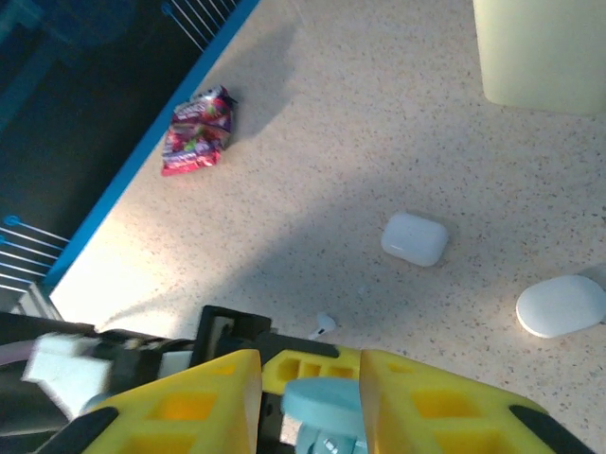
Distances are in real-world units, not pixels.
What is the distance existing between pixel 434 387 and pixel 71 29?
0.680 m

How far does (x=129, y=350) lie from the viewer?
131 mm

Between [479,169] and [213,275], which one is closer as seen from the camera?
[479,169]

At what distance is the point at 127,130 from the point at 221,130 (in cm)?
23.8

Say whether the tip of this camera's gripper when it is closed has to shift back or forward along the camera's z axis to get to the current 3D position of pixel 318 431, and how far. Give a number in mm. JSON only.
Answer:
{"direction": "forward", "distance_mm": 57}

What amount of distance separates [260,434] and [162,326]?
321mm

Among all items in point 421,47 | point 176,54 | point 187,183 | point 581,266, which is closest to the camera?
point 581,266

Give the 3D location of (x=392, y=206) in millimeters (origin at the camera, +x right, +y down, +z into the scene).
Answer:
(94, -26, 395)

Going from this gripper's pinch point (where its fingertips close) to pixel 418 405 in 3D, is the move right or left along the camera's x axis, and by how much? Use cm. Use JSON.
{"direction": "right", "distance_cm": 2.0}

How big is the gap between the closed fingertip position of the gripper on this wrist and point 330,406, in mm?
35

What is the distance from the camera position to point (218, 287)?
45.8 cm

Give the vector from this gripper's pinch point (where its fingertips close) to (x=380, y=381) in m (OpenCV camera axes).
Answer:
(0.013, -0.005, -0.022)

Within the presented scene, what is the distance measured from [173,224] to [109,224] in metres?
0.150

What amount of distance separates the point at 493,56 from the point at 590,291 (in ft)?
0.709

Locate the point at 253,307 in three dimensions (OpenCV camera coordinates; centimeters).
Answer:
(-5.8, 8.8, 42.4)

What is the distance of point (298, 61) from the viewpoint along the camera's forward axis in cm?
55.3

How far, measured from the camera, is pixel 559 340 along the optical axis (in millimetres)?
287

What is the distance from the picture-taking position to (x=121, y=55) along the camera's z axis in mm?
601

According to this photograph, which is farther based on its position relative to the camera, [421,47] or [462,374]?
[421,47]

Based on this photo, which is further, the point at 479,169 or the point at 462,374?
the point at 479,169

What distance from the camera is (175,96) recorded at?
2.250ft

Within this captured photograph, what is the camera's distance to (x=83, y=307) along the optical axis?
1.833 feet

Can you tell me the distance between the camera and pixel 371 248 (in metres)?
0.387

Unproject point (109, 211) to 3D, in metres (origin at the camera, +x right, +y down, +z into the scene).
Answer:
(-0.337, -0.034, 0.637)

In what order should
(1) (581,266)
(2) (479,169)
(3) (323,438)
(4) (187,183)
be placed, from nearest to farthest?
(3) (323,438) < (1) (581,266) < (2) (479,169) < (4) (187,183)

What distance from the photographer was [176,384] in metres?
0.071

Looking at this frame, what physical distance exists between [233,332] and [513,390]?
0.233 metres
